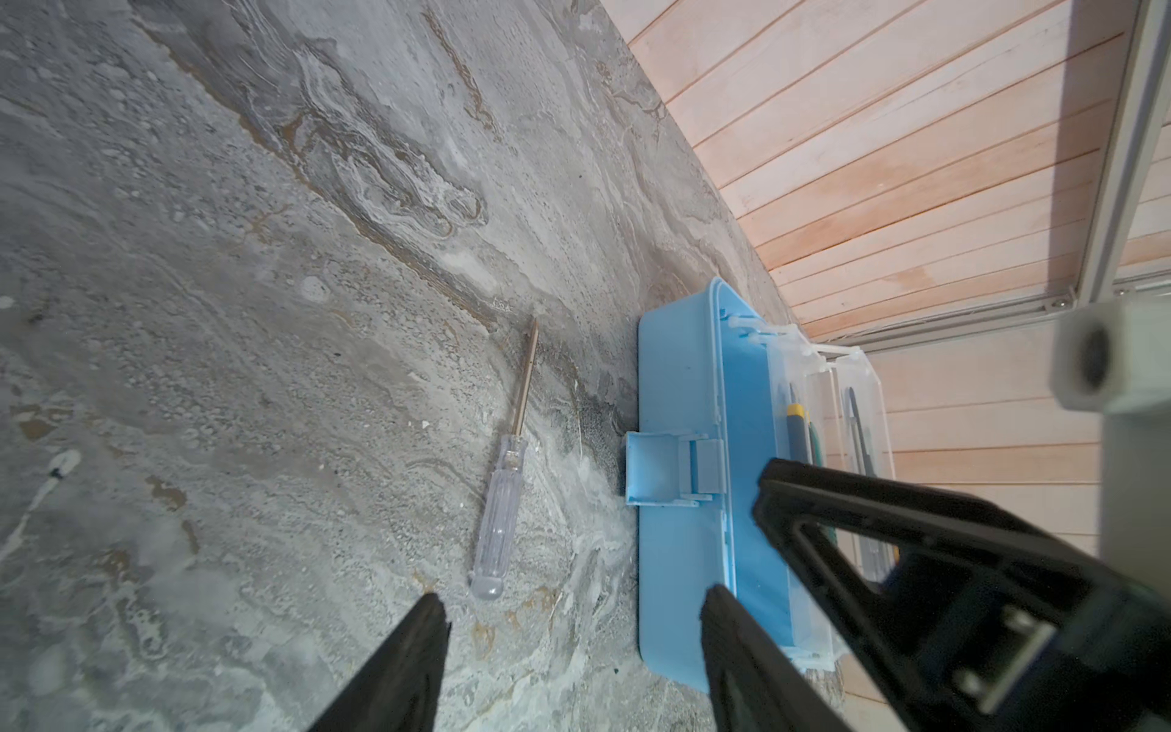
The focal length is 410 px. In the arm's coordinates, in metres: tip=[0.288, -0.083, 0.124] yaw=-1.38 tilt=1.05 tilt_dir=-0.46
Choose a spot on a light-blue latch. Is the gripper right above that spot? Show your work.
Light-blue latch: at (677, 471)
Spot straight below the gripper: (367, 571)
Error right in the picture ≈ 0.182 m
Error up in the picture ≈ 0.045 m
Picture right, in the arm's axes = (cos(yaw), sin(yaw)) = (cos(-1.38), sin(-1.38)) = (0.190, -0.982)
Picture up, in the arm's axes = (-sin(yaw), cos(yaw)) = (0.982, 0.190)
Move = error right × picture right + error up × picture up = 0.182 × (0.190, -0.982) + 0.045 × (0.982, 0.190) = (0.079, -0.170) m
Goal = tip + move = (0.288, -0.083) + (0.079, -0.170) = (0.367, -0.253) m
Length of the move = √(0.079² + (-0.170)²) = 0.187 m
Lined up (within 0.02 m)? 0.187 ≥ 0.02, so no
